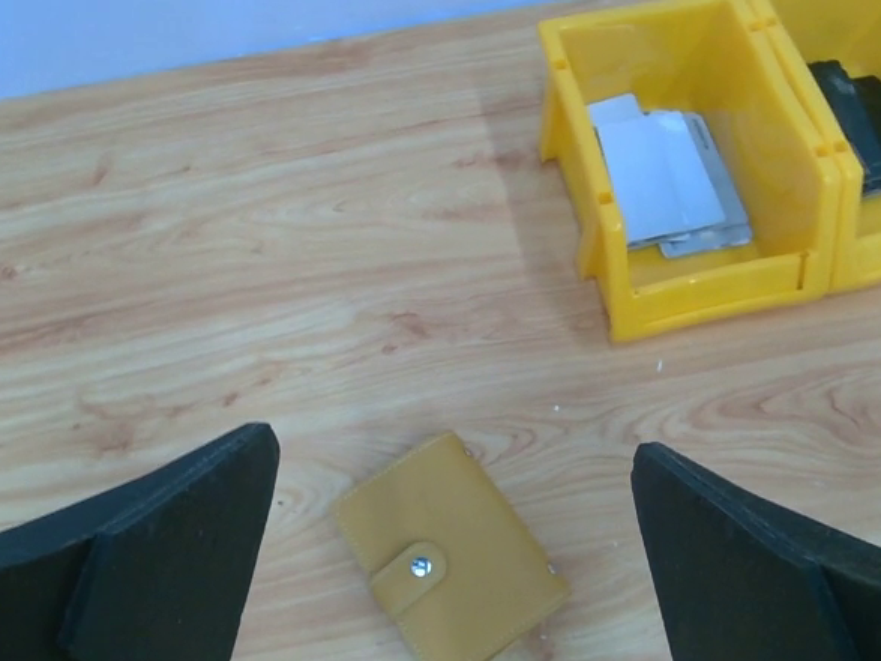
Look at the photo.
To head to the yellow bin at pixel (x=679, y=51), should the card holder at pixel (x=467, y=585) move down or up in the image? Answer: up
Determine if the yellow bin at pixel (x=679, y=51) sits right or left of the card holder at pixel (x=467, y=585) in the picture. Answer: right
